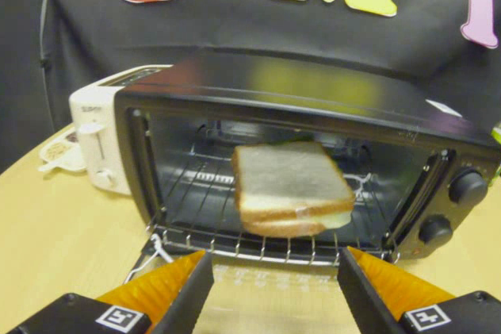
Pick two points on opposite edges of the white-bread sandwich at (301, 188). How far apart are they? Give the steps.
Real size ≈ 9.6 cm
Edge pixels: (236, 194), (347, 184)
Size in pixels = √((347 − 236)² + (194 − 184)²) = 111 px
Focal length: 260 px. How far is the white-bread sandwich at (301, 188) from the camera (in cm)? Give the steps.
Distance from the camera = focal length × real size / size in pixels = 260 × 9.6 / 111 = 22.5 cm
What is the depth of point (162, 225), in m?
0.23
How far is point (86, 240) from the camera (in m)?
0.22
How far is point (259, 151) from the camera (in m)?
0.26
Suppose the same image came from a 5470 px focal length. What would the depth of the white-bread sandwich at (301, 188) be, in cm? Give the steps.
Distance from the camera = focal length × real size / size in pixels = 5470 × 9.6 / 111 = 473.1 cm
